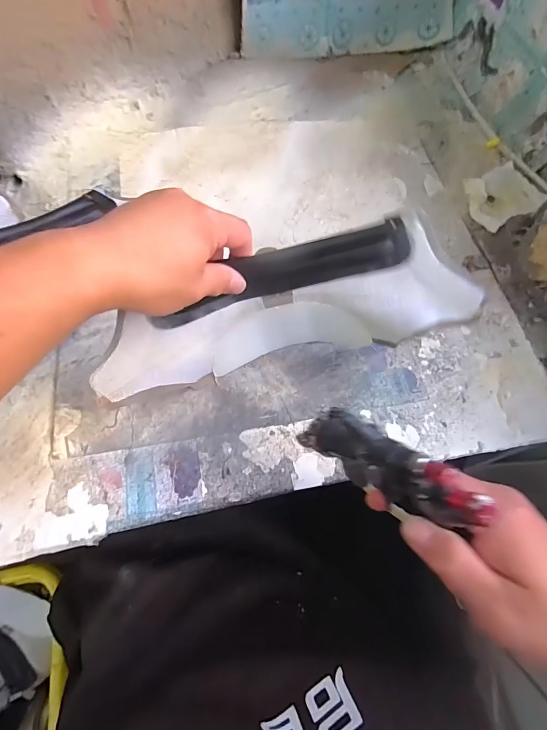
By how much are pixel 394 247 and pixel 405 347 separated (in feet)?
0.492

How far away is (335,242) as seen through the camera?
31.6 centimetres

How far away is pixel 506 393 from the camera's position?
16.02 inches

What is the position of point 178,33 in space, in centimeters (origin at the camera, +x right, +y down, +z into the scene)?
(-14.9, -51.9, 58.5)

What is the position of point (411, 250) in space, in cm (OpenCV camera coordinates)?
(11.7, -9.7, 31.6)

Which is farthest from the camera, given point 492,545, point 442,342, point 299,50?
point 299,50

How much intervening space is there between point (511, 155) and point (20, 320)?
706mm

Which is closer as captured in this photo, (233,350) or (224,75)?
(233,350)

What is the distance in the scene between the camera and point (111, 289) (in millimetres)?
222

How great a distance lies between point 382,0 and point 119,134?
0.539 m

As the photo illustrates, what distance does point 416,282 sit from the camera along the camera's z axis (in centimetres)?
32.8

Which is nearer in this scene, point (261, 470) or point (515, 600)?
point (515, 600)

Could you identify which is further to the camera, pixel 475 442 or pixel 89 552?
pixel 89 552

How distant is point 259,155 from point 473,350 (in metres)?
0.404

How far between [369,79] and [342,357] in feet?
1.876

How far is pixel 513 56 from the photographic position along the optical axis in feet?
1.959

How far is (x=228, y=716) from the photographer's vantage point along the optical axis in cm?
28.7

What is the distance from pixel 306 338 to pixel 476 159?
0.445 m

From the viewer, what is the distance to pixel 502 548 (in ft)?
0.698

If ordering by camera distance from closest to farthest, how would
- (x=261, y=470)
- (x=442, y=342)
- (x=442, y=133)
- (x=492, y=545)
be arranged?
(x=492, y=545) → (x=261, y=470) → (x=442, y=342) → (x=442, y=133)

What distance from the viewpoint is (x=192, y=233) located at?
249 mm

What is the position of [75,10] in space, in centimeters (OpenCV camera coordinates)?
(-24.9, -44.5, 46.9)

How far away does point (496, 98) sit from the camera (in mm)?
621
